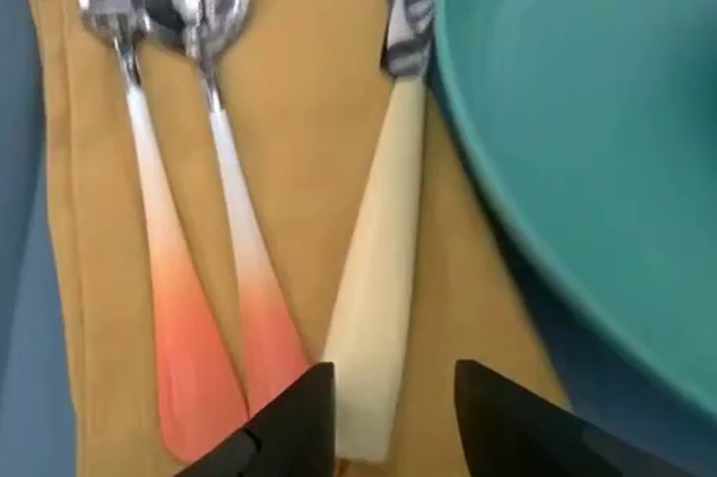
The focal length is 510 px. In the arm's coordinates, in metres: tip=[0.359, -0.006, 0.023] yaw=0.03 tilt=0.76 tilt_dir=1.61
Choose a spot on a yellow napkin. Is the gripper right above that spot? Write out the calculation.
Yellow napkin: pixel (292, 188)
Spot straight below the gripper: (386, 390)
Offset right in the picture ≈ -0.025 m
Offset up in the picture ≈ 0.060 m
Picture right, in the arm's axes = (cos(yaw), sin(yaw)) = (cos(0.03), sin(0.03)) = (1.000, 0.030)
Picture up, in the arm's axes = (-sin(yaw), cos(yaw)) = (-0.030, 1.000)
Move = offset right × picture right + offset up × picture up = -0.025 × (1.000, 0.030) + 0.060 × (-0.030, 1.000) = (-0.027, 0.059) m
Goal = tip + move = (0.359, -0.006) + (-0.027, 0.059) = (0.332, 0.053) m
Length of the move = √((-0.027)² + 0.059²) = 0.065 m
Lined up (within 0.02 m)? 0.065 ≥ 0.02, so no
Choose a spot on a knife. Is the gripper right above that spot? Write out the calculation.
Knife: pixel (371, 340)
Spot straight below the gripper: (386, 390)
Offset right in the picture ≈ -0.004 m
Offset up in the picture ≈ 0.012 m
Picture right, in the arm's axes = (cos(yaw), sin(yaw)) = (cos(0.03), sin(0.03)) = (1.000, 0.030)
Picture up, in the arm's axes = (-sin(yaw), cos(yaw)) = (-0.030, 1.000)
Move = offset right × picture right + offset up × picture up = -0.004 × (1.000, 0.030) + 0.012 × (-0.030, 1.000) = (-0.004, 0.012) m
Goal = tip + move = (0.359, -0.006) + (-0.004, 0.012) = (0.355, 0.006) m
Length of the move = √((-0.004)² + 0.012²) = 0.013 m
Lined up (within 0.02 m)? 0.013 < 0.02, so yes
